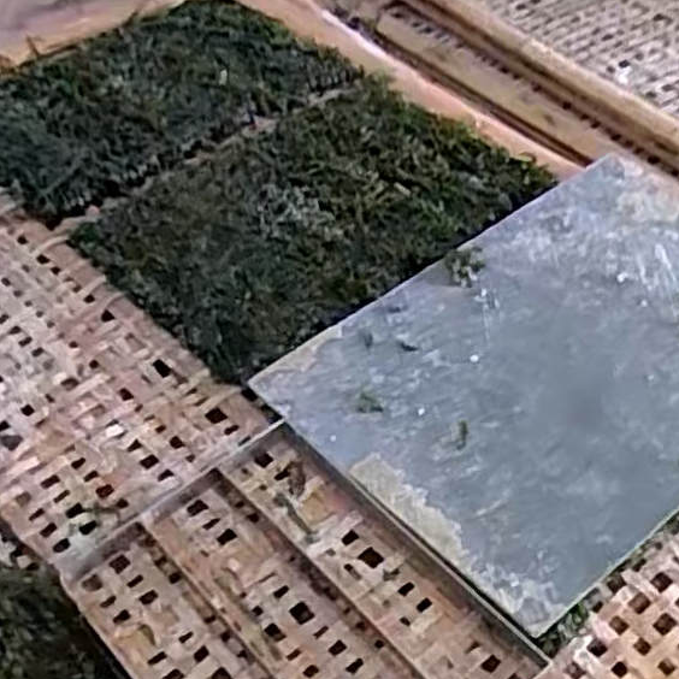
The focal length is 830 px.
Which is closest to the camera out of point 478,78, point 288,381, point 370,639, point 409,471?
point 370,639

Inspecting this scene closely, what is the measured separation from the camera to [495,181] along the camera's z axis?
30.58 inches

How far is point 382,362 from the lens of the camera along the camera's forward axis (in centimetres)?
61.2

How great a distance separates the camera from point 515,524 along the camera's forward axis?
0.506 meters

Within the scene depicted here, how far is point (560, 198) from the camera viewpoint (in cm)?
73.7

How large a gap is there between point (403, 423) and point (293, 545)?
115 millimetres

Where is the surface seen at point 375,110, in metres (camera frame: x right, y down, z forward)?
(0.038, -0.218, 0.863)

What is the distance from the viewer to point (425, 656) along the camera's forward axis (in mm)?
465

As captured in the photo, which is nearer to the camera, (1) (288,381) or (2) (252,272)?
(1) (288,381)

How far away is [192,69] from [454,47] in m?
0.331

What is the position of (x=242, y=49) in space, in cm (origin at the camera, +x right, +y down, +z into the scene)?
(-9.8, -29.7, 95.2)

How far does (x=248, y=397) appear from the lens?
621 mm

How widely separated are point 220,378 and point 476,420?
0.194 metres

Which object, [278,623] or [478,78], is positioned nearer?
[278,623]

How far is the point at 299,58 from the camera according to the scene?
0.937 meters

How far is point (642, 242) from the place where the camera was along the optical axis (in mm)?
691

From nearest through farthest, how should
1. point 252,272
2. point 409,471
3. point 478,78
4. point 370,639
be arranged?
point 370,639 → point 409,471 → point 252,272 → point 478,78

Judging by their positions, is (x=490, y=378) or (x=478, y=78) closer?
(x=490, y=378)

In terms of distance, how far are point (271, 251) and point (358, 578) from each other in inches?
12.27

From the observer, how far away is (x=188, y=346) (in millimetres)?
656

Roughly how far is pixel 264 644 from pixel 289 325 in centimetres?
25.4

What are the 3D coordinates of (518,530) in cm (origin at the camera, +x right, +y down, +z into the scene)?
(11.2, 11.9, 50.2)

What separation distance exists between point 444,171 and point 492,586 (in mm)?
431
